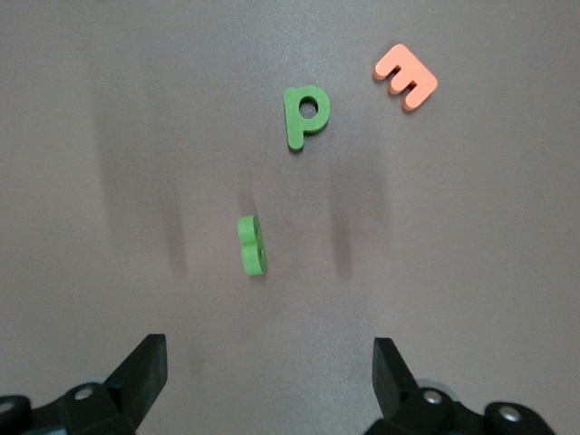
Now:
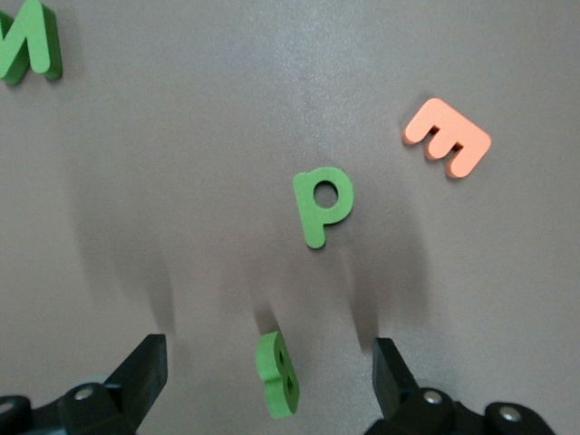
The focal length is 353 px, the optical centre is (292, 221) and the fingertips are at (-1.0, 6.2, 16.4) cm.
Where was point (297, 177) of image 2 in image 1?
[288, 90]
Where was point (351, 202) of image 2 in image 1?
[327, 116]
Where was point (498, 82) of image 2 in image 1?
[449, 40]
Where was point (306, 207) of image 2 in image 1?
[292, 116]
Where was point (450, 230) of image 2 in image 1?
[401, 151]
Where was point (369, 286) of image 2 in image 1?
[337, 190]
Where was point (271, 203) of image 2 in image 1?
[264, 110]
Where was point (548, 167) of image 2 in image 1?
[478, 111]
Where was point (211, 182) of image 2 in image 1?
[218, 89]
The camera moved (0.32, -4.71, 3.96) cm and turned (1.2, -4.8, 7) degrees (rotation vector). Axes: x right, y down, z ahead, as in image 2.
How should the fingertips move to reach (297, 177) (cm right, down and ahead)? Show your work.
In image 1: (288, 90)
Lens distortion: small
With the camera's turn undone = (288, 90) rotated by (-1.2, 4.8, -7) degrees = (302, 98)
Disparity in y = 98 - 177 = -79 px
Pixels from centre = 98 - 221 = -123 px
Depth = (focal length × move down - pixels from centre × move ahead) / disparity = (353 × (-4.71) - (-123) × 3.96) / (-79) = (-1662.63 - (-487.08)) / (-79) = -1175.55 / (-79) = 14.9 cm
Right of the camera = (x - centre x) × depth / focal length = (297 - 292) × 14.9 / 353 = 0.2 cm
Down from the camera = (y - centre y) × depth / focal length = (177 - 221) × 14.9 / 353 = -1.9 cm
Offset = (right, down, depth) - fingertips = (0.2, -1.9, 14.9) - (-1.0, 6.2, 16.4) = (1.2, -8.1, -1.5) cm
Would closing now pinch that exact spot? no
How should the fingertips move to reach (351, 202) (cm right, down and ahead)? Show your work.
In image 1: (327, 116)
Lens distortion: small
With the camera's turn undone = (327, 116) rotated by (-1.2, 4.8, -7) degrees = (344, 118)
Disparity in y = 118 - 202 = -84 px
Pixels from centre = 118 - 221 = -103 px
Depth = (focal length × move down - pixels from centre × move ahead) / disparity = (353 × (-4.71) - (-103) × 3.96) / (-84) = (-1662.63 - (-407.88)) / (-84) = -1254.75 / (-84) = 14.9 cm
Right of the camera = (x - centre x) × depth / focal length = (351 - 292) × 14.9 / 353 = 2.5 cm
Down from the camera = (y - centre y) × depth / focal length = (202 - 221) × 14.9 / 353 = -0.8 cm
Offset = (right, down, depth) - fingertips = (2.5, -0.8, 14.9) - (-1.0, 6.2, 16.4) = (3.5, -7.0, -1.5) cm
Would closing now pinch that exact spot? no
